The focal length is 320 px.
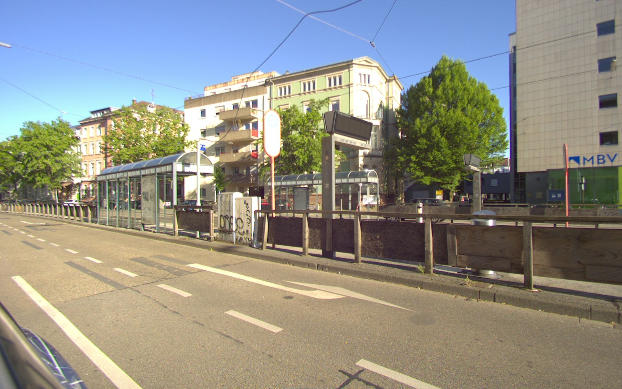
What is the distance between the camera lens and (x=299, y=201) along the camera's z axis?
23139 millimetres

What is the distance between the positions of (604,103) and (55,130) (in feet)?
253

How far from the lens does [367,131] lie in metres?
8.13

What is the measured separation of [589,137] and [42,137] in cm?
7275

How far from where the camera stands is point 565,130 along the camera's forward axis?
1228 inches

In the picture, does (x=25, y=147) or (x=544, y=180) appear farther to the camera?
(x=25, y=147)

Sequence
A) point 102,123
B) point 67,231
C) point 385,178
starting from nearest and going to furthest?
point 67,231 < point 385,178 < point 102,123

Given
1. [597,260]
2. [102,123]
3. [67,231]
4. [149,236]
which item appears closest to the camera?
[597,260]

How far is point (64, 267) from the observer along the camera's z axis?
7050 millimetres

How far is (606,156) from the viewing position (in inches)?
1033

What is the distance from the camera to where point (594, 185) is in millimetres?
26348

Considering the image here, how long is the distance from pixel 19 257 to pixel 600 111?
41.3m

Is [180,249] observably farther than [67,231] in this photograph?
No

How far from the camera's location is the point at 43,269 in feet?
22.6

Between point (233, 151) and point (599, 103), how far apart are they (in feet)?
129

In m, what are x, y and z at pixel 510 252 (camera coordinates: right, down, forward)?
(3.02, 0.85, 4.78)

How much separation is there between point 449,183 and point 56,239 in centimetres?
3330

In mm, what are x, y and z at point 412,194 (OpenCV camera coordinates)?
(16747, 99, 50691)

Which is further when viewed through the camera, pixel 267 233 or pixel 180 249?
pixel 180 249

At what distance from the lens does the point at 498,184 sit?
63.7 meters

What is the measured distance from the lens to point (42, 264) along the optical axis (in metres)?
7.51

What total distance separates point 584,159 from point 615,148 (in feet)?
15.4

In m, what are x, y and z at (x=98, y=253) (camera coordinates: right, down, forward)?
(-5.73, 1.60, 8.92)
